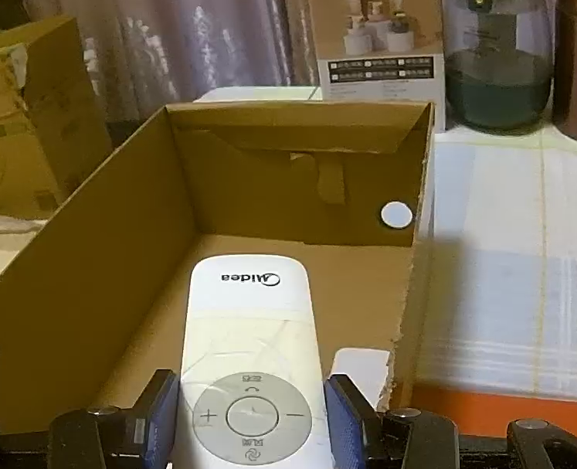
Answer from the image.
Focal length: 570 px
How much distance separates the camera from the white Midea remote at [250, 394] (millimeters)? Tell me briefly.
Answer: The estimated depth of the white Midea remote at [250, 394] from the camera is 133 millimeters.
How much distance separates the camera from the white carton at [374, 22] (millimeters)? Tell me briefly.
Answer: The estimated depth of the white carton at [374, 22] from the camera is 542 millimeters.
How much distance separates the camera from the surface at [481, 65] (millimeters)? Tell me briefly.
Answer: The estimated depth of the surface at [481, 65] from the camera is 553 millimeters.
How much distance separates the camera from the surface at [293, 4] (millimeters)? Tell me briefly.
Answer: The estimated depth of the surface at [293, 4] from the camera is 1449 millimeters.
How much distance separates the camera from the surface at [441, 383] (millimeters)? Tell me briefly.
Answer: The estimated depth of the surface at [441, 383] from the camera is 353 millimeters.
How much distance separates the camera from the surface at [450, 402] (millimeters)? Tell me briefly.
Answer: The estimated depth of the surface at [450, 402] from the camera is 340 millimeters.
